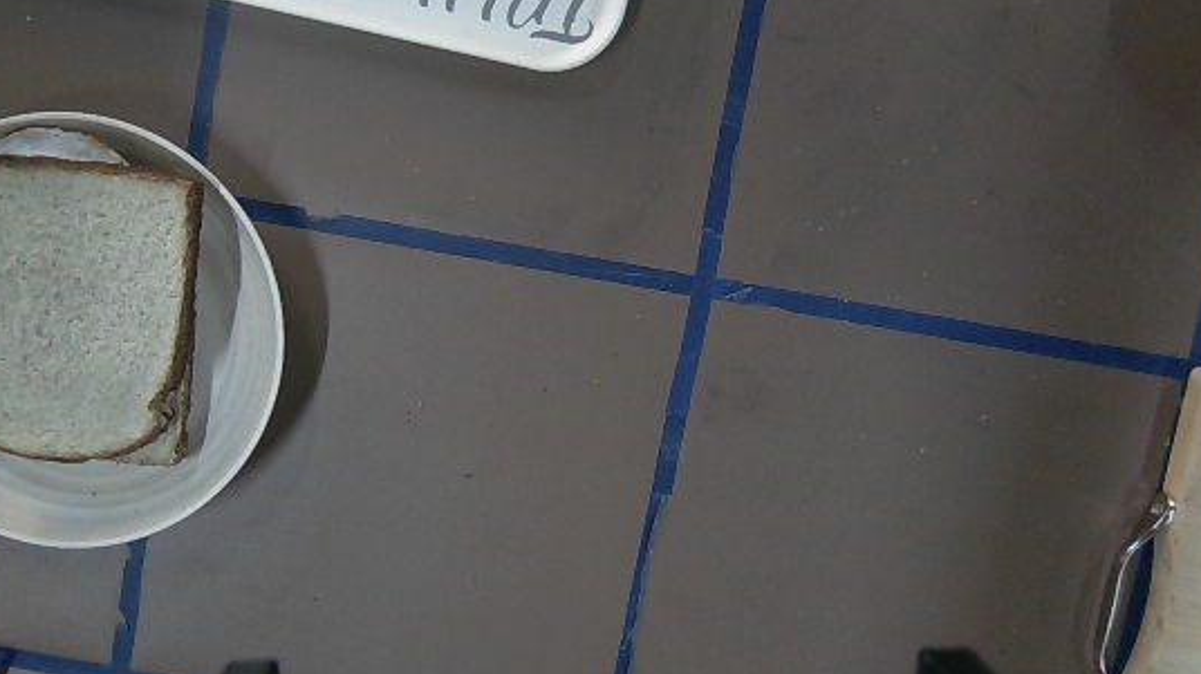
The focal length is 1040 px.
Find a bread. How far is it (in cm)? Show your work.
Pixel: (66, 256)
Edge pixels: (50, 457), (67, 160)
Size in the image = √((67 - 50)² + (457 - 160)²) = 297 px
Actual size ≈ 13.8 cm
Distance = focal length · actual size / size in the image = 1040 · 13.8 / 297 = 48.3 cm
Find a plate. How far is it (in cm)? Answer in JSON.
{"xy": [70, 504], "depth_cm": 50.0}
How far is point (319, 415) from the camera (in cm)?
50.3
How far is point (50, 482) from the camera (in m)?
0.502
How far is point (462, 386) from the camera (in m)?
0.499
